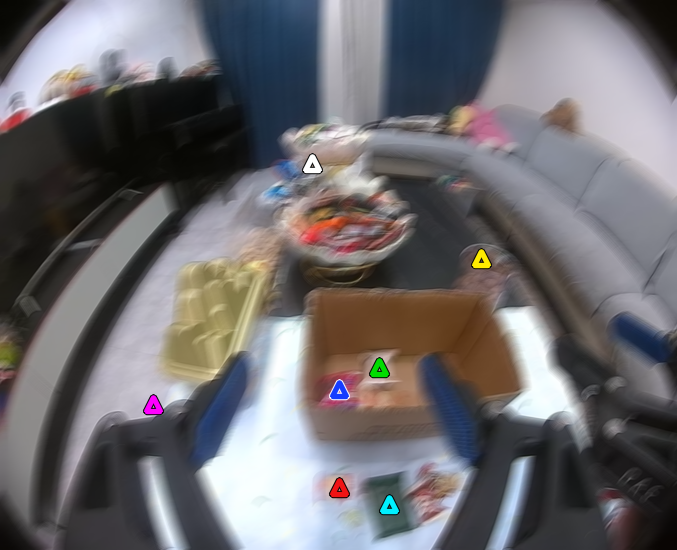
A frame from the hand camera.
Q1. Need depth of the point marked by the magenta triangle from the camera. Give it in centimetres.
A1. 70 centimetres

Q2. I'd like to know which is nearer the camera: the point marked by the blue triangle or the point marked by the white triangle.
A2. the point marked by the blue triangle

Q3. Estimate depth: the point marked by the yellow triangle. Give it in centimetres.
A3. 42 centimetres

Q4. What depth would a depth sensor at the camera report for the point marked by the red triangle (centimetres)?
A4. 26 centimetres

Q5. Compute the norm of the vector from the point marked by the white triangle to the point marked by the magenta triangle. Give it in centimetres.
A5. 94 centimetres

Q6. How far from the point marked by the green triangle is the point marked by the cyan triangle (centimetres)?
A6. 20 centimetres

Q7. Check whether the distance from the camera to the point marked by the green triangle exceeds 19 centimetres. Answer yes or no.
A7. yes

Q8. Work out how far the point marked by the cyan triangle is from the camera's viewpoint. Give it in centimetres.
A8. 24 centimetres

